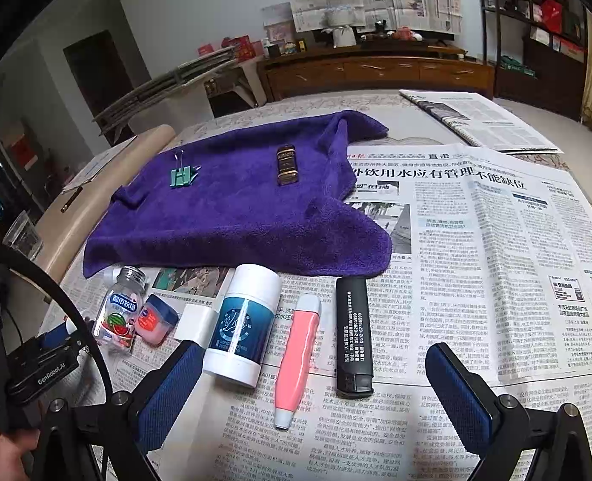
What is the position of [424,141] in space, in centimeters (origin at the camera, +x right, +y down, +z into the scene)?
(16.4, -13.3, 29.5)

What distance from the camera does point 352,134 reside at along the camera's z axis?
0.313m

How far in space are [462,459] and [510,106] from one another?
2.247 m

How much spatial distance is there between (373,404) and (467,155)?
0.278 metres

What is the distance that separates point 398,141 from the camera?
0.304m

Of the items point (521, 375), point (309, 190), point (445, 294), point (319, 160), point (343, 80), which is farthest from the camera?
point (343, 80)

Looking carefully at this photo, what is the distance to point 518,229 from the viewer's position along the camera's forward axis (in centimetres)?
17.0

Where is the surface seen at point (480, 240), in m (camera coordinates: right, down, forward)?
(0.149, -0.004, 0.175)

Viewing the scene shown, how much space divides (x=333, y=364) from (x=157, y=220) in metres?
0.283

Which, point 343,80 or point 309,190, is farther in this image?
point 343,80

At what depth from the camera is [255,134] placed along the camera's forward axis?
34.9 cm

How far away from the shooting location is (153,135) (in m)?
0.546

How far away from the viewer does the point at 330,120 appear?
308 millimetres

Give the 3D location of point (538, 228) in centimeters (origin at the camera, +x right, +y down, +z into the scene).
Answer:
(22.2, -1.9, 16.5)

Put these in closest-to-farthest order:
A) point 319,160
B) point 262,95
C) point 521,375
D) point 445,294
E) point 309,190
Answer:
point 521,375
point 445,294
point 309,190
point 319,160
point 262,95

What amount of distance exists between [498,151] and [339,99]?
32.0cm

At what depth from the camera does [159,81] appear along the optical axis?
108.4 cm

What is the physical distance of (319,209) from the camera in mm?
182

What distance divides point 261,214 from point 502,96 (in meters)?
2.322

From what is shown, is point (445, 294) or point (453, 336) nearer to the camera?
point (453, 336)

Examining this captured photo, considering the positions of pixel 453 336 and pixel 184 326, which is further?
pixel 184 326

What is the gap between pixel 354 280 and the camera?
6.75 inches

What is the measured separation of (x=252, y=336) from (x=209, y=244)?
0.095m
